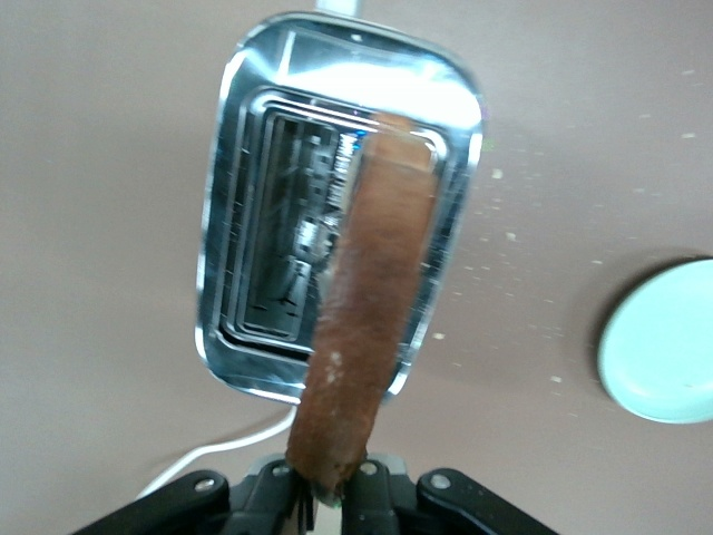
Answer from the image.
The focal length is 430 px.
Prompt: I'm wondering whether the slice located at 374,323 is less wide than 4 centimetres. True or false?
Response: True

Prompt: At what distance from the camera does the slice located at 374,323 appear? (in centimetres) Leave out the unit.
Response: 8.6

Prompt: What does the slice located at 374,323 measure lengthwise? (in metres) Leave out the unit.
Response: 0.082

